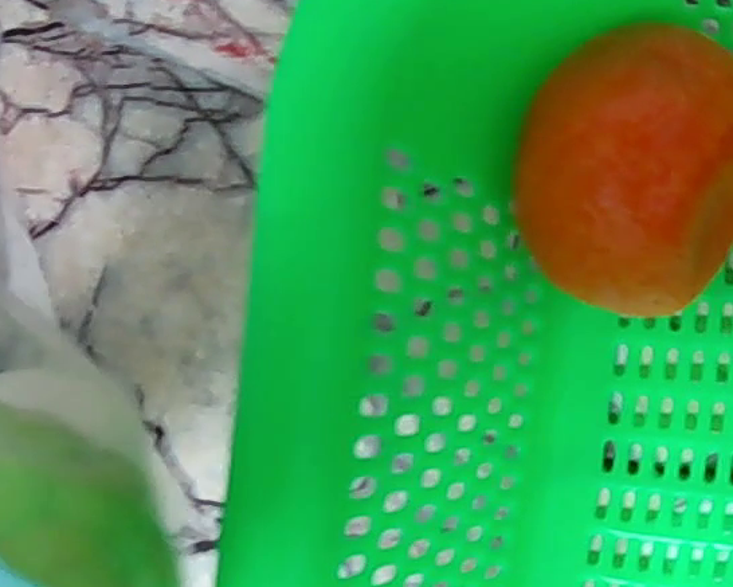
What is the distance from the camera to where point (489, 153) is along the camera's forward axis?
18.4cm

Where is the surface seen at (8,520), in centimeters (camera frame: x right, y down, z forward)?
(-5.1, 3.4, 12.2)

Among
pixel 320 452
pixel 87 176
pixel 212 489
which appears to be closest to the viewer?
pixel 320 452

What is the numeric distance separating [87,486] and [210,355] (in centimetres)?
13.1

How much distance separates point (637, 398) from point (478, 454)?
4.8 centimetres

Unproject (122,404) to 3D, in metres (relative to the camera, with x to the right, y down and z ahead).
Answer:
(-0.074, 0.035, 0.271)

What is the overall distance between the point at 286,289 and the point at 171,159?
143 millimetres

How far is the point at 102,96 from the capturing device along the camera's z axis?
0.292 metres

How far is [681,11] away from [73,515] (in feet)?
0.498

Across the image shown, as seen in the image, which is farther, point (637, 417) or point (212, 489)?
point (212, 489)

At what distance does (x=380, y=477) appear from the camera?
0.161 meters

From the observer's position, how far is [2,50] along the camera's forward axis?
0.315 m

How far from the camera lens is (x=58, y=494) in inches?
5.12

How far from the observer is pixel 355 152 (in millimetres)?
153

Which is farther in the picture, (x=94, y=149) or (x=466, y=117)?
(x=94, y=149)

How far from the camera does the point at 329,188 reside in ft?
0.497

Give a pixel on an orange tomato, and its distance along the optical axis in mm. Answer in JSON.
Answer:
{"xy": [637, 169], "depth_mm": 162}

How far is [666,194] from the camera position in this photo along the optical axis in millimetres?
162
